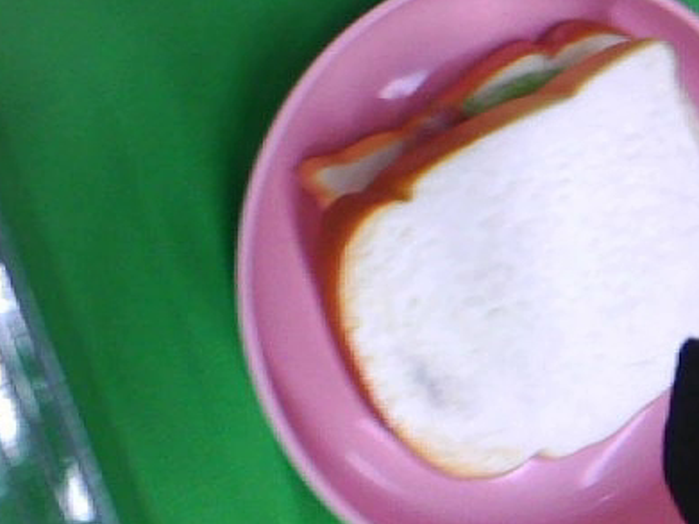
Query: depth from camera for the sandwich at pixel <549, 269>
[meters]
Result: 0.288 meters
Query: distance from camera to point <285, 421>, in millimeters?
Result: 271 millimeters
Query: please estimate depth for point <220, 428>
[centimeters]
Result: 30.1 centimeters
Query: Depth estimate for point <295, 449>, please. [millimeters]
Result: 272 millimeters
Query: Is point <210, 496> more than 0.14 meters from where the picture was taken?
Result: yes
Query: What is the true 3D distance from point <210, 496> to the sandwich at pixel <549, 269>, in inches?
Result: 5.3 inches
